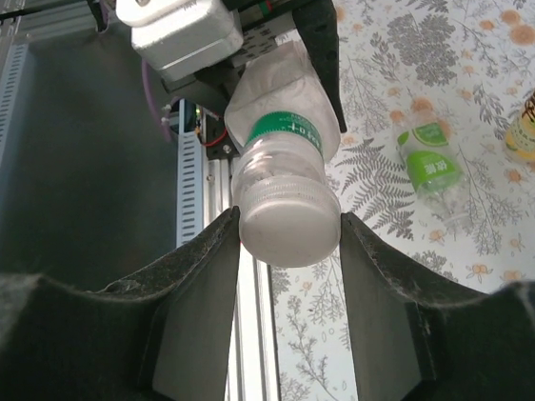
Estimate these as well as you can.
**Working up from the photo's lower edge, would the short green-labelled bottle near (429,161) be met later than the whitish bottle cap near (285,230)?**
yes

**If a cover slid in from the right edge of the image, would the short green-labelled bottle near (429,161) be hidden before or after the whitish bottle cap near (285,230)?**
before

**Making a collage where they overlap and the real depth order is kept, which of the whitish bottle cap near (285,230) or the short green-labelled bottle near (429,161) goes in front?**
the whitish bottle cap

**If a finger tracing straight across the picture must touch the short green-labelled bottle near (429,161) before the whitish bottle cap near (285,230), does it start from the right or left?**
right

